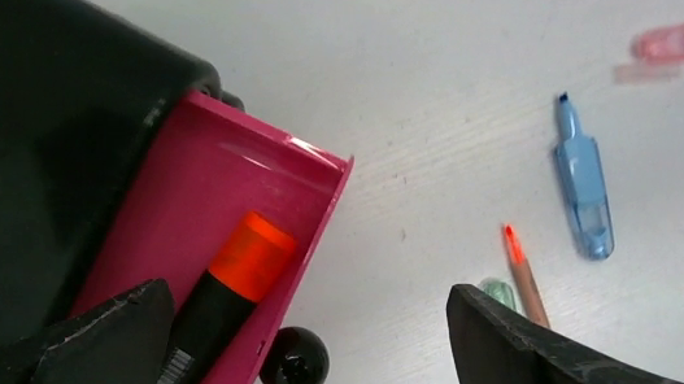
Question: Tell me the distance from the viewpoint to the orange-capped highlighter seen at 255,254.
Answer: It's 21.6 cm away.

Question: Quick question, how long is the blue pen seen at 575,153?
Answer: Best guess, 11.5 cm.

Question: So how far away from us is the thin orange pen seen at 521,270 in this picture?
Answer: Roughly 35.2 cm.

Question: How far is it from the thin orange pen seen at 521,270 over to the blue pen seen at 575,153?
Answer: Approximately 8.7 cm.

